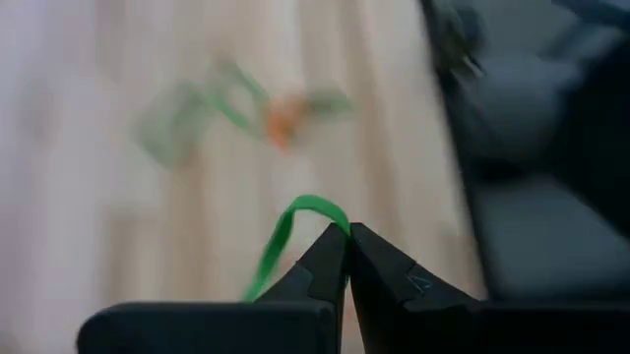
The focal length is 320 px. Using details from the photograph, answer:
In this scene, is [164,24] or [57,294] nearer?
[57,294]

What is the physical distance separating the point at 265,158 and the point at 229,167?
0.033m

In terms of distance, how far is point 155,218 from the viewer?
26.8 centimetres

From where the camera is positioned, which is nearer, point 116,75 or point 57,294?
point 57,294

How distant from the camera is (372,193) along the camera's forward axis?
0.298 metres

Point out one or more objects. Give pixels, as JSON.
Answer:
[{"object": "green band", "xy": [279, 241]}]

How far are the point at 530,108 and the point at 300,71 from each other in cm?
24.6

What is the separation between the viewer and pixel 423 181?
30.7 centimetres

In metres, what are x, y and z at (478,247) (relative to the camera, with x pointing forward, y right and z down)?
(0.297, 0.151, 0.063)

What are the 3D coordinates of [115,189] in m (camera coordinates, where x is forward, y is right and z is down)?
(0.269, -0.172, 0.008)

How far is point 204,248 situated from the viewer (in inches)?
10.52

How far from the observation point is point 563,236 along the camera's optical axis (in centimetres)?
30.8

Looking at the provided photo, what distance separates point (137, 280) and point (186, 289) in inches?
1.56

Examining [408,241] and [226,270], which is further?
[408,241]

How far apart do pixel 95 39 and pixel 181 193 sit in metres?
0.175

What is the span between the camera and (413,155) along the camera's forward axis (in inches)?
12.33

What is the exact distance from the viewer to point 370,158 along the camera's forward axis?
30.6 centimetres

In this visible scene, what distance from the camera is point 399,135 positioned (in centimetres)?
31.7
